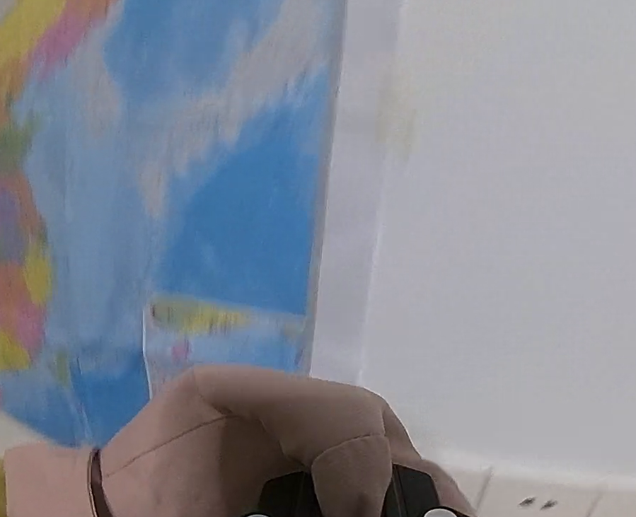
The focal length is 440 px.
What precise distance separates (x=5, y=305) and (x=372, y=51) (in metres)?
0.381

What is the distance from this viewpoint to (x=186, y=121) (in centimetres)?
25.5

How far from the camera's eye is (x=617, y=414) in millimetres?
193

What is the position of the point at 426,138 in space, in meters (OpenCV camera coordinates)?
(0.053, -0.061, 0.211)

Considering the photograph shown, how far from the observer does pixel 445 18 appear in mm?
200

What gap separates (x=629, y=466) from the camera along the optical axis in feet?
0.627

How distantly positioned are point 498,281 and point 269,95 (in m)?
0.159

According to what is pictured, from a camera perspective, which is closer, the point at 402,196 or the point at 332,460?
the point at 332,460

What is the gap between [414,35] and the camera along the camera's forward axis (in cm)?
20.6

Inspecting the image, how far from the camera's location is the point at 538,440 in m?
0.210

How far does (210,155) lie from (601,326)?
239 mm

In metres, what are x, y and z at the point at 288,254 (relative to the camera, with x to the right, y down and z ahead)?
(-0.016, -0.002, 0.245)

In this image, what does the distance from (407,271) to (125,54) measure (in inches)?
9.49

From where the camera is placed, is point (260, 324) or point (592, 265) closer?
point (592, 265)

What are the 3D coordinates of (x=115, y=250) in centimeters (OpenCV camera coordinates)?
(-14.1, -1.0, 28.5)

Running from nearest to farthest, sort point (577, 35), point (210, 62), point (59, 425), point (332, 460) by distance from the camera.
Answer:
point (332, 460) < point (577, 35) < point (210, 62) < point (59, 425)

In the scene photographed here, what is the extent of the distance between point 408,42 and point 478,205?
9.3 cm

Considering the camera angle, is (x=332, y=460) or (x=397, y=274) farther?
(x=397, y=274)

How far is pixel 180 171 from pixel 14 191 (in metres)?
0.194

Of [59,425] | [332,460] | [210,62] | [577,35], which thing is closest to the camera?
[332,460]

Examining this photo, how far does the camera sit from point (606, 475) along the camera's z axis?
7.74 inches

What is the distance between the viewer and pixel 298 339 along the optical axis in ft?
0.818

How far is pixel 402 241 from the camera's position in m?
0.222
